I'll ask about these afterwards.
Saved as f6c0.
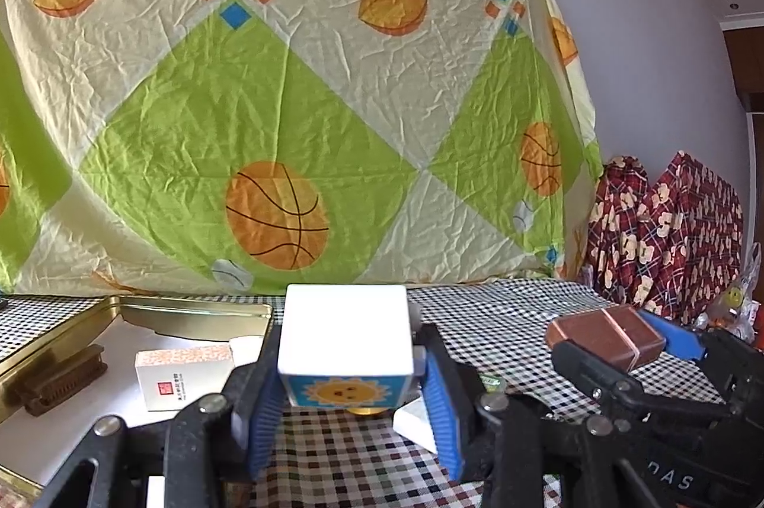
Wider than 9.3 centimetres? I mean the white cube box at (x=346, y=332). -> No.
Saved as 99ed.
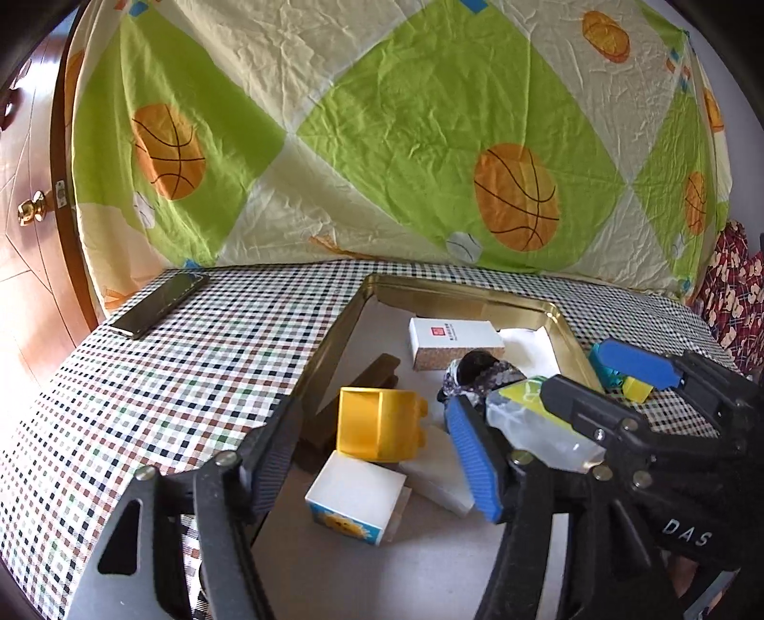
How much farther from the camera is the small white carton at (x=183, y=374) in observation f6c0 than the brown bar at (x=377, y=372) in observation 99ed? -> 3.3 centimetres.
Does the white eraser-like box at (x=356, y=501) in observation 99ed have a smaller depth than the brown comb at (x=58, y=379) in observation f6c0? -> Yes.
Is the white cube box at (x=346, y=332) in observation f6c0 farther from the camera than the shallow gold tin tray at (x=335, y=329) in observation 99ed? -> No.
